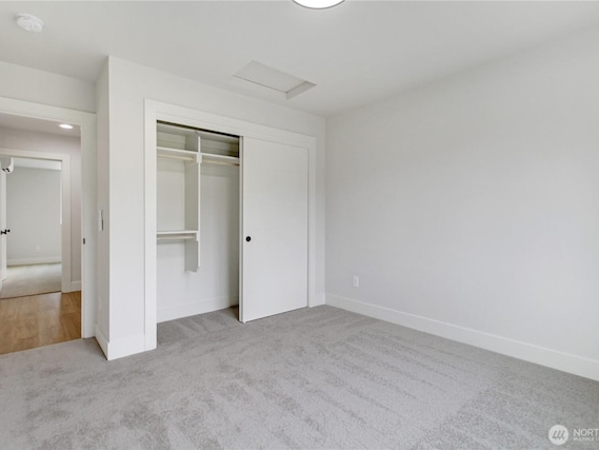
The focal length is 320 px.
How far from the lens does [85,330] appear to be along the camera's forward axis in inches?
127

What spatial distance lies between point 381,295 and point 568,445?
2158 mm

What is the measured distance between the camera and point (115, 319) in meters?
2.76

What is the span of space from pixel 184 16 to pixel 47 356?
2892 mm

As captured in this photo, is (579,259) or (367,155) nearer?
(579,259)

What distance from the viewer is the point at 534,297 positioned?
2.56 m

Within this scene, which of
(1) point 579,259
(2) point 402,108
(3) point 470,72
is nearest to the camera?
(1) point 579,259

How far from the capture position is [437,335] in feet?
10.4

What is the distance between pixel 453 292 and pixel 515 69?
2.01 m

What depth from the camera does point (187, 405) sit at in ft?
6.68

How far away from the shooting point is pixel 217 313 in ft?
13.0

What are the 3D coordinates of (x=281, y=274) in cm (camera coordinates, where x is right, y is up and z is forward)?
(-22, -61, 402)

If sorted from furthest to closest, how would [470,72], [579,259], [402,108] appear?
[402,108] > [470,72] > [579,259]

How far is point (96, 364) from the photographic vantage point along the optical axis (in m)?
2.63

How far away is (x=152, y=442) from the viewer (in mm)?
1703

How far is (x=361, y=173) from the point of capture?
3939 mm

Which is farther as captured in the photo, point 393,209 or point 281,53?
point 393,209

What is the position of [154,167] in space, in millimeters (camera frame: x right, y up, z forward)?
(-1296, 519, 2945)

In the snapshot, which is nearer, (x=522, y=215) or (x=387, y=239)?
(x=522, y=215)

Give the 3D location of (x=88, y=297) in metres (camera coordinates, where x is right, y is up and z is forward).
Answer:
(-2.08, -0.72, 3.27)

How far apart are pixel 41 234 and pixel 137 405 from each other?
8740 millimetres

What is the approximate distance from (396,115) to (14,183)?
9483 mm

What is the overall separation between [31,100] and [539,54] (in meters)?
4.30
